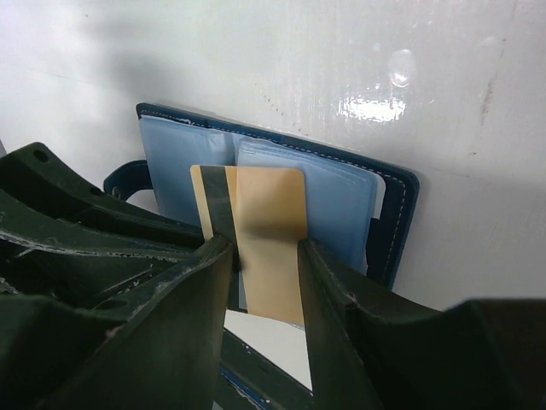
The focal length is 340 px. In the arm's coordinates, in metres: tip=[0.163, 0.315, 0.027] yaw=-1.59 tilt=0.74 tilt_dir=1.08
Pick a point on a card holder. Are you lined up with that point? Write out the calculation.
Card holder: at (387, 234)
Going straight down, the gripper lands at: (270, 240)
Error right in the image ~ 0.048 m
Error up in the image ~ 0.022 m
Image right, in the arm's axes = (cos(yaw), sin(yaw)) = (cos(-1.59), sin(-1.59)) = (-0.019, -1.000)
Image up, in the arm's axes = (-sin(yaw), cos(yaw)) = (1.000, -0.019)
Move = error right * image right + error up * image up = 0.048 * (-0.019, -1.000) + 0.022 * (1.000, -0.019) = (0.021, -0.048) m
New position = tip + move = (0.163, 0.315) + (0.021, -0.048) = (0.184, 0.267) m
Distance to move = sqrt(0.021**2 + (-0.048)**2) = 0.052 m
Lined up (within 0.02 m)? 0.052 >= 0.02, so no
